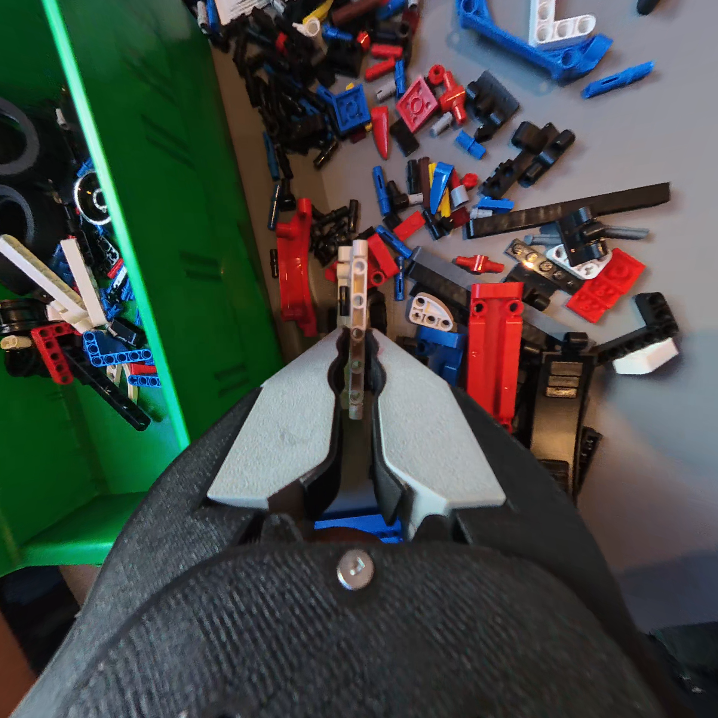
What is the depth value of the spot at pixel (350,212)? 163 millimetres
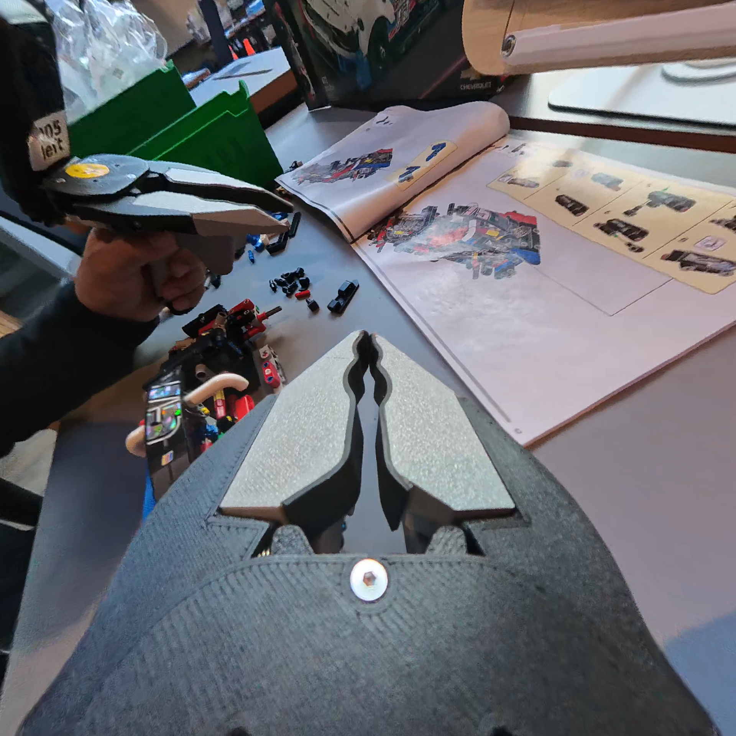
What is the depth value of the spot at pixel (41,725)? 39 millimetres
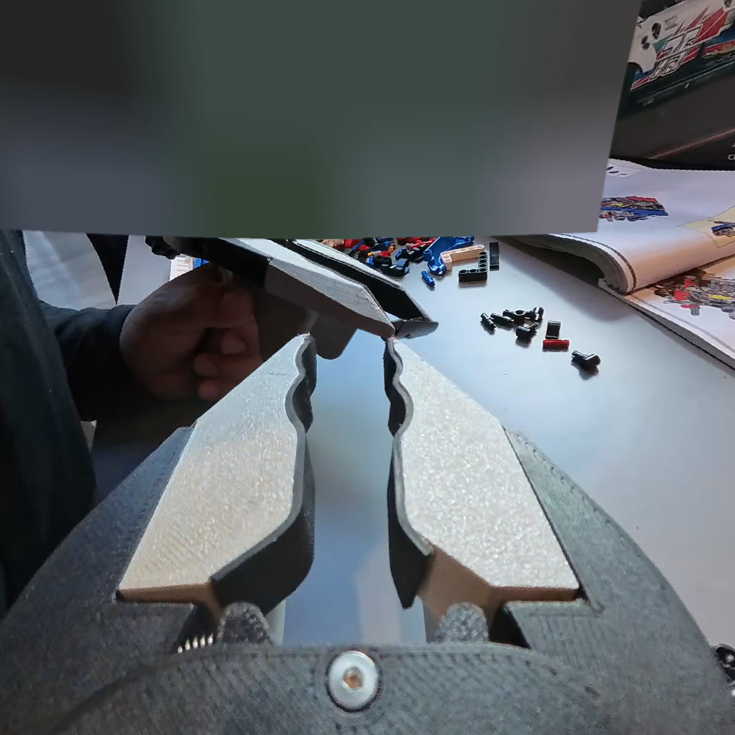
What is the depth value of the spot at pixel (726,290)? 291 millimetres
